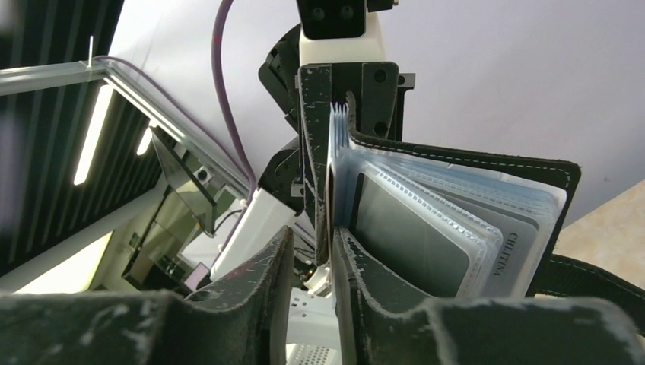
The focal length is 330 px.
Is it the case that the spot at pixel [492, 85] lies farther from the camera than the spot at pixel [47, 267]? (Y/N)
N
Is it the case that the spot at pixel [452, 106] lies farther from the camera than the spot at pixel [112, 149]? (Y/N)
N
Is it the case that the spot at pixel [117, 82] lies farther from the camera than the spot at pixel [430, 241]? (Y/N)
Y
Tell me how far into the scene the spot at pixel [329, 309] sits, measured from the camera. In cm, please.
44.2 centimetres
